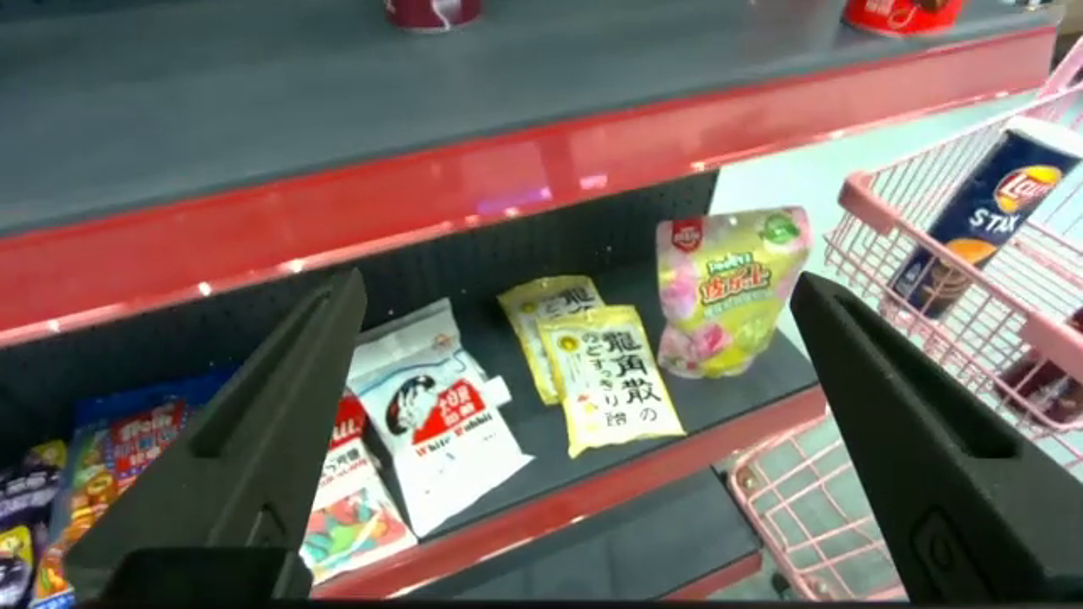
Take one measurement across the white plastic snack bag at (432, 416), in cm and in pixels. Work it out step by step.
Real size: about 14.2 cm
Endpoints: (383, 439), (503, 384)
Size in the image = sqrt((503 - 383)^2 + (439 - 384)^2) = 132 px
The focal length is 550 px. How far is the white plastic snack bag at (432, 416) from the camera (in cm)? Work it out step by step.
Distance = focal length * real size / size in the image = 550 * 14.2 / 132 = 59.2 cm
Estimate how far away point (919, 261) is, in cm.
58.0
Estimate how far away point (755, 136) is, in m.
0.303
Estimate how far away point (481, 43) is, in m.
0.338
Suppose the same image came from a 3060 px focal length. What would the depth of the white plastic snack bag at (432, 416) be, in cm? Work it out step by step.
Distance = focal length * real size / size in the image = 3060 * 14.2 / 132 = 329.2 cm
